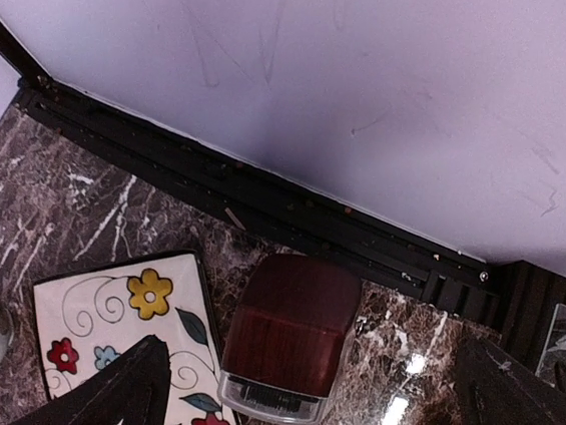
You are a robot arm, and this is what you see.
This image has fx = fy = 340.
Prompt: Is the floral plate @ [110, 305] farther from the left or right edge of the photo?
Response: Right.

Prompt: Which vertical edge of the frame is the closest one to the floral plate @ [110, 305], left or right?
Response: Left.

